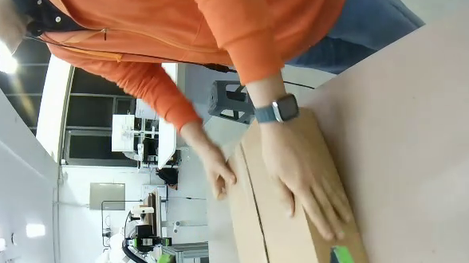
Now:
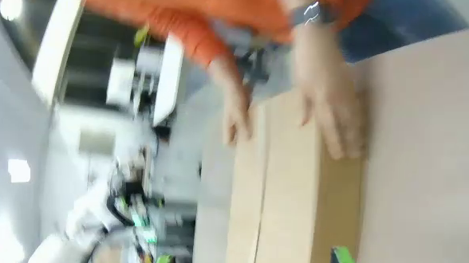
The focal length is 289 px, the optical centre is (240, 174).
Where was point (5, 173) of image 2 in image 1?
[21, 233]
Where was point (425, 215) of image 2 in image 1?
[400, 214]
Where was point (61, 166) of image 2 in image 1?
[75, 222]
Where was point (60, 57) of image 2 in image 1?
[60, 116]
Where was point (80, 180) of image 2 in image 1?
[95, 234]
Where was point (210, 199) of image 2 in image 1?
[219, 234]
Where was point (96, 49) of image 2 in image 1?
[94, 104]
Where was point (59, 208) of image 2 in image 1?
out of view
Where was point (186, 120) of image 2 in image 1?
[191, 163]
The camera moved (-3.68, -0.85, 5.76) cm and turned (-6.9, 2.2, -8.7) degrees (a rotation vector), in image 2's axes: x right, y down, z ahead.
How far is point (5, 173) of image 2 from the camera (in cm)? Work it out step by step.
Match in image 1: (21, 233)
Lens distortion: too large to triangulate
Estimated depth: about 282.9 cm
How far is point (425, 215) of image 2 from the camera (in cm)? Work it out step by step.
Match in image 1: (400, 214)
Lens distortion: too large to triangulate
Estimated depth: about 32.0 cm
